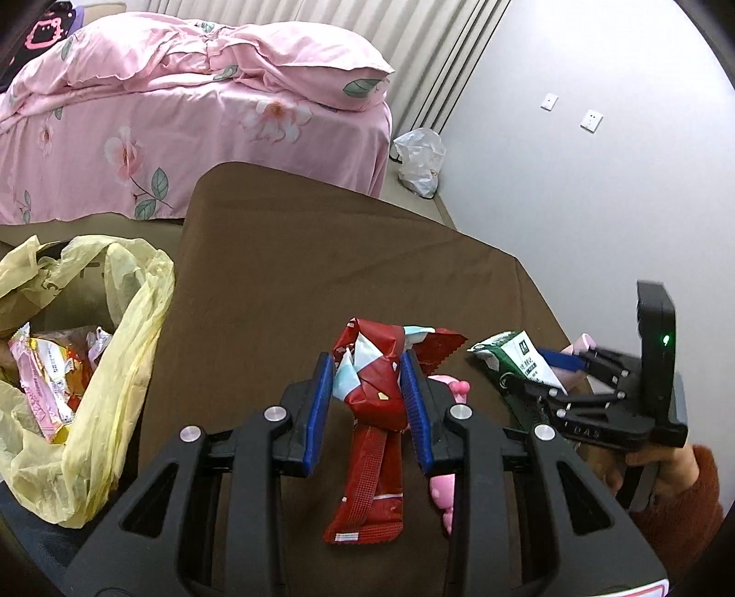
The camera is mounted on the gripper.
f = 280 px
Estimate the true distance between the spot at pixel column 422, row 154 and the spot at pixel column 506, row 461. A rough figure will do. Answer: 1.76 m
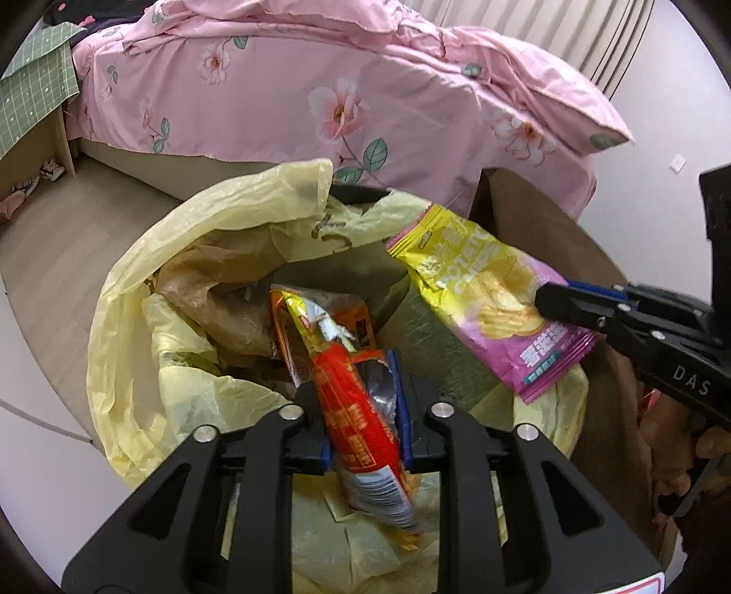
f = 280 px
Estimate the true distance between the spot at pixel column 593, row 193 and the spot at pixel column 469, row 306. A rough figure will do. Answer: 0.46 m
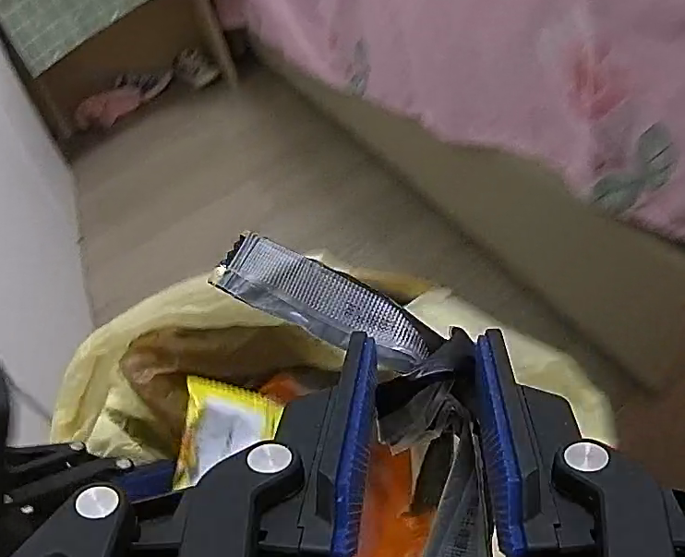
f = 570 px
Estimate the true distance between the spot at pixel column 390, row 345 and the spot at pixel column 546, row 489. A rough figure will do. Answer: 0.05 m
